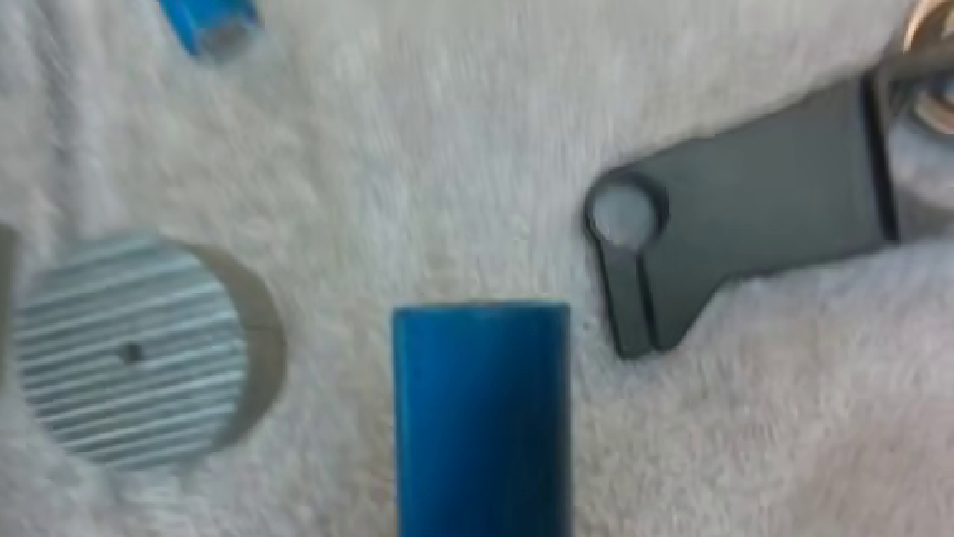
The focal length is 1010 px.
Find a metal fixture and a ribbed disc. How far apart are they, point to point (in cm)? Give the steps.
Metal fixture: pixel (794, 189), depth ≈ 20.5 cm
Ribbed disc: pixel (131, 343), depth ≈ 20.9 cm
Offset in the image plane ≈ 13.9 cm
Depth offset = 20.9 − 20.5 = 0.4 cm
Total distance = √(offset in the image plane² + depth offset²) = √(13.9² + 0.4²) = 13.9 cm
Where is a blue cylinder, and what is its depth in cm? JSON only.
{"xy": [481, 368], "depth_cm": 8.2}
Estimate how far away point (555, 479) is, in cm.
8.7
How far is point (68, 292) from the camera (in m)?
0.209
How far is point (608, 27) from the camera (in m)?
0.218
